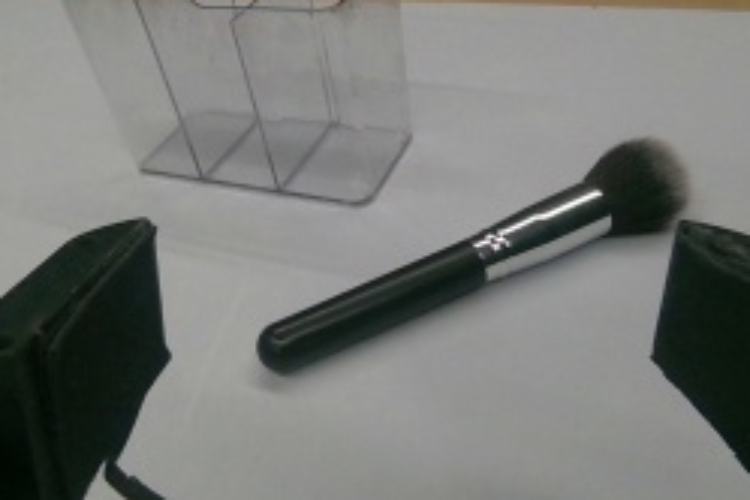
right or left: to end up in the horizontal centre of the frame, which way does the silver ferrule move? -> left
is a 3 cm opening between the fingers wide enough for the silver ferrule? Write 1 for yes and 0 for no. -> 1
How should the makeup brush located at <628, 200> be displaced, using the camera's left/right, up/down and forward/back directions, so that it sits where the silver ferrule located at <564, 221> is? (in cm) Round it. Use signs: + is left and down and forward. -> (2, 1, 0)
